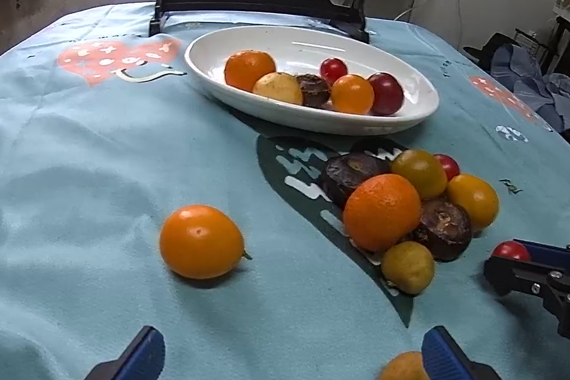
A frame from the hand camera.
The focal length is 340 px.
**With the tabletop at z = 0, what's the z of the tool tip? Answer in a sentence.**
The tips are 0.7 inches up.

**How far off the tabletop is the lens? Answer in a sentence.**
It's 5.4 inches up.

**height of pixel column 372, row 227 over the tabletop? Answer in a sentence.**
It's 0.8 inches up.

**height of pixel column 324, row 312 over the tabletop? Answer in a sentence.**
It's 0.0 inches up.

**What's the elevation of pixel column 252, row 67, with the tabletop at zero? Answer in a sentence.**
It's 1.3 inches up.

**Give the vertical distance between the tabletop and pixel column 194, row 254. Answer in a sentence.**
Its height is 0.8 inches.

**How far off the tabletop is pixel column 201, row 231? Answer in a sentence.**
It's 1.0 inches up.

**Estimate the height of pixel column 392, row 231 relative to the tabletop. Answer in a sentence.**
It's 0.9 inches up.

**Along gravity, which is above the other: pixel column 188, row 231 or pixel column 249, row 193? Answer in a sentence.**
Pixel column 188, row 231 is higher.

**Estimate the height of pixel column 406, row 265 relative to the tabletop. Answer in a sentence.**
Its height is 0.6 inches.

